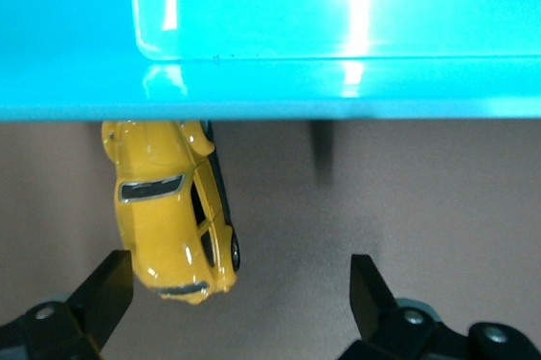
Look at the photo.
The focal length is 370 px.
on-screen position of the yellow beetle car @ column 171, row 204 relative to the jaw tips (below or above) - above
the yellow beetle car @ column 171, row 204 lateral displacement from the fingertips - left: 1.2in
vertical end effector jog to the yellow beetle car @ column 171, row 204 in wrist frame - up: 1.2in
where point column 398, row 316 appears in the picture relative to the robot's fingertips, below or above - below
